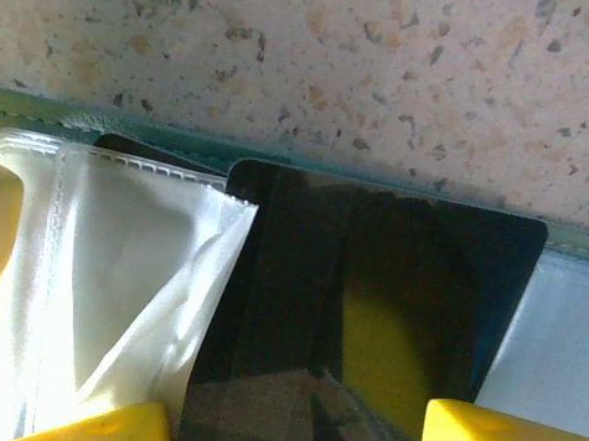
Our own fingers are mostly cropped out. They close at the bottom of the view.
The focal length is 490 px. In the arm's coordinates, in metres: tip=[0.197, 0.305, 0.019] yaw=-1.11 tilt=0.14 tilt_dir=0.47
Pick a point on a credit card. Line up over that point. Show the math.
Credit card: pixel (386, 301)
Going straight down, the gripper lands at: (294, 424)
Error right in the picture ≈ 0.016 m
Error up in the picture ≈ 0.026 m
Picture right, in the arm's axes = (cos(yaw), sin(yaw)) = (cos(-1.11), sin(-1.11)) = (0.445, -0.896)
Picture up, in the arm's axes = (-sin(yaw), cos(yaw)) = (0.896, 0.445)
Move = error right × picture right + error up × picture up = 0.016 × (0.445, -0.896) + 0.026 × (0.896, 0.445) = (0.030, -0.003) m
Target = tip + move = (0.197, 0.305) + (0.030, -0.003) = (0.227, 0.302) m
Distance to move = √(0.030² + (-0.003)²) = 0.030 m
Lined up before the move (within 0.02 m)? 0.030 ≥ 0.02, so no
